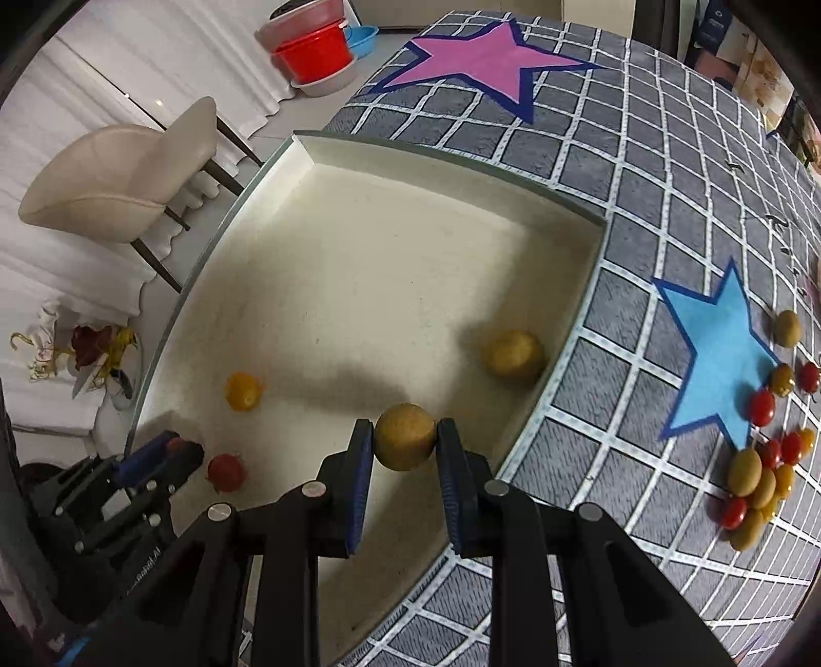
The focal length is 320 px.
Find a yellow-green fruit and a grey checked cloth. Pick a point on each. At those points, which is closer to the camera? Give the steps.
Yellow-green fruit: at (405, 436), depth ≈ 10.8 cm
Grey checked cloth: at (641, 204), depth ≈ 14.0 cm
Comparison: 10.8 < 14.0
Closer to the camera: yellow-green fruit
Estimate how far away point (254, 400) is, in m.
0.16
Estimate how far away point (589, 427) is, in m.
0.13
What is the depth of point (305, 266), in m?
0.18
